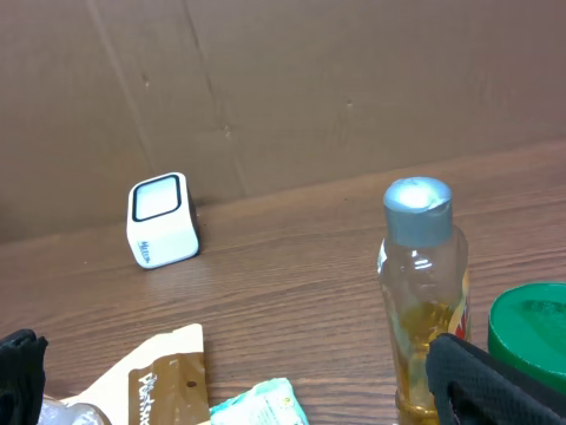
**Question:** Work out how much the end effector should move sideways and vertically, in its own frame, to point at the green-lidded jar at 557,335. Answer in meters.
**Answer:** right: 0.153, down: 0.062

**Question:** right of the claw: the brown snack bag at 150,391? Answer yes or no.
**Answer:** no

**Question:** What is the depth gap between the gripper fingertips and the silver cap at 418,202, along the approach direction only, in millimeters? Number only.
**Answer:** 93

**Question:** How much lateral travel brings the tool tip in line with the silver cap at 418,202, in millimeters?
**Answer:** right: 80

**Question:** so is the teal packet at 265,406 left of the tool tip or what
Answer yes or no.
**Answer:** no

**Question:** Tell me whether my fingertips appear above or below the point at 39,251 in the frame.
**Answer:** below

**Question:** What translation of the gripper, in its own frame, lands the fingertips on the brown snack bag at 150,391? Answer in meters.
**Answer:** left: 0.073, down: 0.172, forward: 0.133

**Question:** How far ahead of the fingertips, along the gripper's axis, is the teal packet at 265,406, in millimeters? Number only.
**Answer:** 110

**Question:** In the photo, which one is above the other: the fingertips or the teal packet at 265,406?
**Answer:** the fingertips

